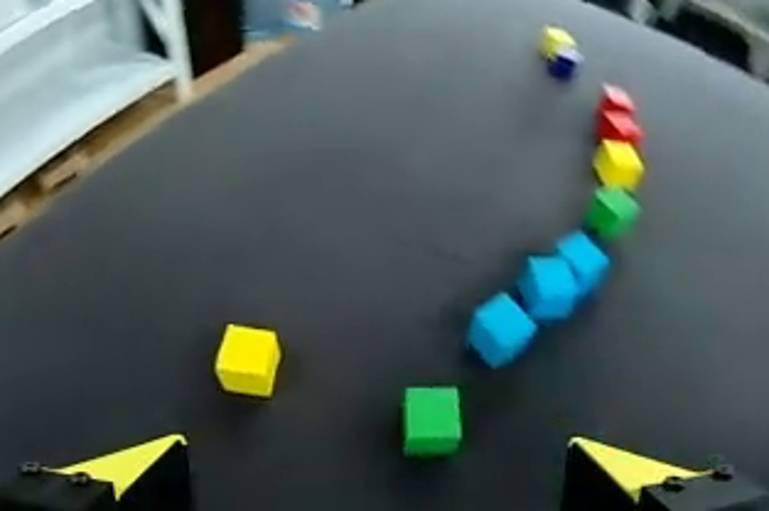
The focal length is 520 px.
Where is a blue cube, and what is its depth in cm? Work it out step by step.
Pixel: (502, 332)
Edges: (477, 308), (520, 352)
Apparent size = √((520 - 477)² + (352 - 308)²) = 62 px
True size ≈ 3.9 cm
Distance = focal length · true size / apparent size = 520 · 3.9 / 62 = 32.7 cm
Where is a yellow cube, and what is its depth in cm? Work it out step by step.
Pixel: (249, 350)
Edges: (242, 391), (254, 328)
Apparent size = √((254 - 242)² + (391 - 328)²) = 64 px
True size ≈ 3.9 cm
Distance = focal length · true size / apparent size = 520 · 3.9 / 64 = 31.7 cm
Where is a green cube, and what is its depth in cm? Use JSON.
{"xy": [431, 406], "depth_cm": 28.0}
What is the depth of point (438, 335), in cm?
34.5
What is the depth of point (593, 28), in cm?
71.3
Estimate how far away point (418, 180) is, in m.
0.444
